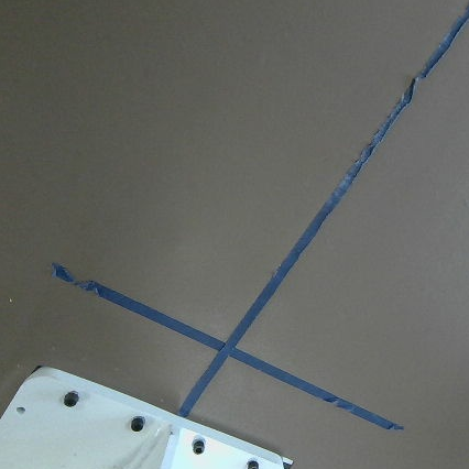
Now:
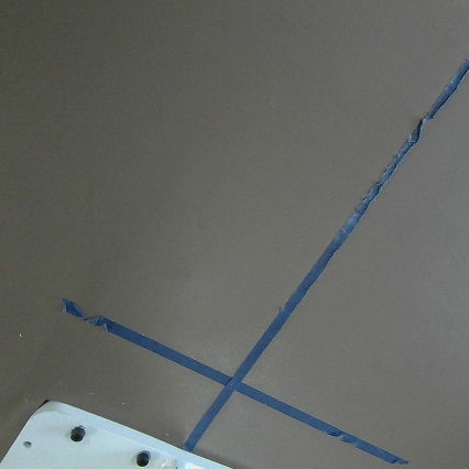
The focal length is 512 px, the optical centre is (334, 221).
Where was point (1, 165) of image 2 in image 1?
out of view
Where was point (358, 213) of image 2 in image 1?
[350, 175]
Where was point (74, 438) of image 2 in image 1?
[67, 403]
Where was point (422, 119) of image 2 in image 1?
[414, 78]
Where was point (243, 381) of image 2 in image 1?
[237, 346]
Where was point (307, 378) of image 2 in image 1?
[301, 343]
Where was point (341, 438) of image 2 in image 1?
[336, 404]
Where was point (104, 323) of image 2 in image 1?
[94, 287]
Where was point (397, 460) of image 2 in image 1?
[393, 426]
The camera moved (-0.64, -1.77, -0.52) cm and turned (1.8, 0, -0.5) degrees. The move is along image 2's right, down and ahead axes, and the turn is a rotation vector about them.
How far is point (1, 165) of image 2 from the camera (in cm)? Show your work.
Match in image 1: out of view, so can't triangulate
Depth by eye: about 36.7 cm
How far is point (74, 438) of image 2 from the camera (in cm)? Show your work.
Match in image 1: (67, 403)
Lens distortion: small
Corrected for the turn = (67, 403) rotated by (-1.8, 0, 0.5) degrees = (62, 419)
Disparity in y = 419 - 438 = -19 px
Pixels from centre = 419 - 221 = 198 px
Depth = (focal length * move down - pixels from centre * move ahead) / disparity = (512 * (-1.77) - 198 * (-0.52)) / (-19) = (-906.24 - (-102.96)) / (-19) = -803.28 / (-19) = 42.3 cm
